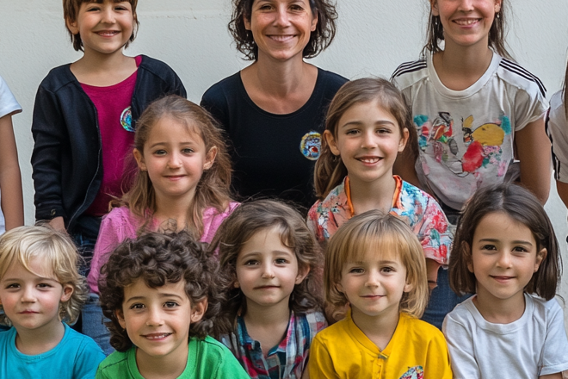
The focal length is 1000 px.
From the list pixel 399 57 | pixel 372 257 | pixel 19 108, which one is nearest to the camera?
pixel 372 257

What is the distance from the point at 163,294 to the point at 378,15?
7.63 ft

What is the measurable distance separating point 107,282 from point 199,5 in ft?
7.00

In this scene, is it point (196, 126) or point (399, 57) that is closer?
point (196, 126)

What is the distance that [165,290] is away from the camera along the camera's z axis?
2431 millimetres

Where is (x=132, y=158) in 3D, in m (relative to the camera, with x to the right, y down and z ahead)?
(-0.51, -0.10, 3.36)

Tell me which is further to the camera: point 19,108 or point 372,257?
point 19,108

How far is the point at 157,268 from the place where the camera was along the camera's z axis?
2410 mm

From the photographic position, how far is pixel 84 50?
3505mm

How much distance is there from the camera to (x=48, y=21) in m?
4.34

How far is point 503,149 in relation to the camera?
10.9 feet

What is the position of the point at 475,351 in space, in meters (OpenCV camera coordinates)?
(0.54, 0.45, 2.83)

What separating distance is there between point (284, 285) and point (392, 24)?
6.36 ft

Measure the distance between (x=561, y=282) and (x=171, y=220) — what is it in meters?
2.08

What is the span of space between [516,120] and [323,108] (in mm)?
633

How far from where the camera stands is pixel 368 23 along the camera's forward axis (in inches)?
174

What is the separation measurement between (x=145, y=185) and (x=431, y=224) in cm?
89

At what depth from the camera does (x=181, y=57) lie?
4.37 m

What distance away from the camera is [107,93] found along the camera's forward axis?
11.2ft

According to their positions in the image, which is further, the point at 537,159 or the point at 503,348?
the point at 537,159

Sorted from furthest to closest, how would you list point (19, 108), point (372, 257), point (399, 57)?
1. point (399, 57)
2. point (19, 108)
3. point (372, 257)

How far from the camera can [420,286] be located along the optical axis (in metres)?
2.87

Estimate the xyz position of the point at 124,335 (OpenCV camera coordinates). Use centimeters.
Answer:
(-41, 37, 253)
